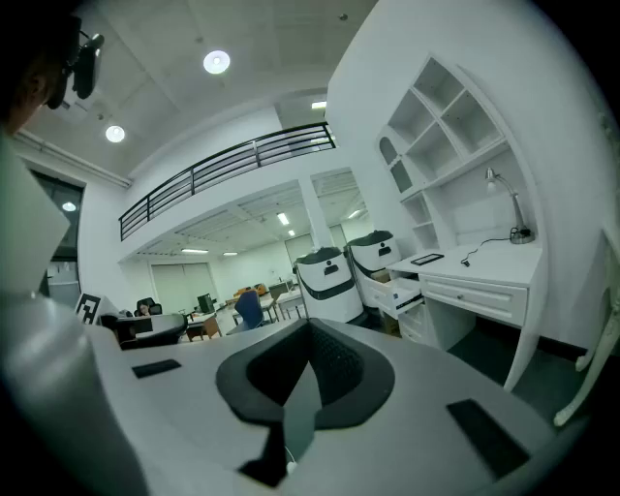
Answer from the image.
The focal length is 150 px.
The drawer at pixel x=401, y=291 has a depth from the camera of three feet.
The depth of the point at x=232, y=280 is nineteen feet.
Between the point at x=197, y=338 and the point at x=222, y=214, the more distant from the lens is the point at x=222, y=214.
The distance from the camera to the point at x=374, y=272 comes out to five feet.
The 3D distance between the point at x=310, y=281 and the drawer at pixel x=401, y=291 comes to three feet.
